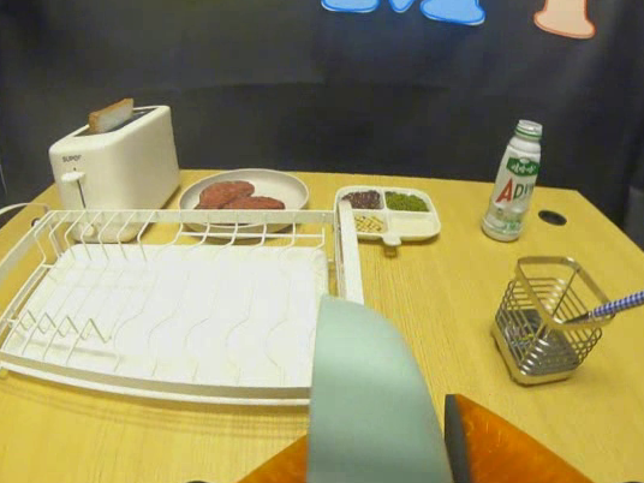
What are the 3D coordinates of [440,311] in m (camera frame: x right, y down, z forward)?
(0.123, 0.086, 0.397)

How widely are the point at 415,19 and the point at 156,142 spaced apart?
1.851 ft

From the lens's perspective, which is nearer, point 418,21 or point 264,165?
point 418,21

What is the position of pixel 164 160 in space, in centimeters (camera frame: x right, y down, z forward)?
(-26.4, -14.7, 59.6)

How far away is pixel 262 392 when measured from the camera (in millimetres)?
242

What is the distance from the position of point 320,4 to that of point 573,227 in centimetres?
69.7

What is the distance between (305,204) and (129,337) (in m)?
0.360

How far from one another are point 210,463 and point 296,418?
0.270 ft

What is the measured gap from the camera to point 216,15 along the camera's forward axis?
0.650 m

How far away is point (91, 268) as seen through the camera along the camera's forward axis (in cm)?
46.4

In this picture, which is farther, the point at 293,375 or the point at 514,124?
the point at 514,124

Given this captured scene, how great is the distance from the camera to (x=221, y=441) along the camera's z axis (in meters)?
0.259

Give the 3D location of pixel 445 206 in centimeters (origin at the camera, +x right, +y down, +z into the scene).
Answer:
(20.9, -7.1, 64.9)

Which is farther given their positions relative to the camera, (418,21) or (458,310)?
(418,21)

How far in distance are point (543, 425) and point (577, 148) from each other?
864 mm

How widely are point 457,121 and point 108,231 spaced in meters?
0.726

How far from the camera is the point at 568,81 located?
72.6 cm

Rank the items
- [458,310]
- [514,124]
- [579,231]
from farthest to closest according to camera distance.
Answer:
[514,124]
[579,231]
[458,310]

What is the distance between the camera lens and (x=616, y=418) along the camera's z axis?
0.238 m

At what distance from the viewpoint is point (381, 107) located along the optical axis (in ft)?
2.566

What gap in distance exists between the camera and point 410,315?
39.3cm

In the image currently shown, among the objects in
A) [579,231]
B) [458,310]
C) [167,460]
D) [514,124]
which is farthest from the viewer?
[514,124]

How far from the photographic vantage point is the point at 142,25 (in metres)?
0.639
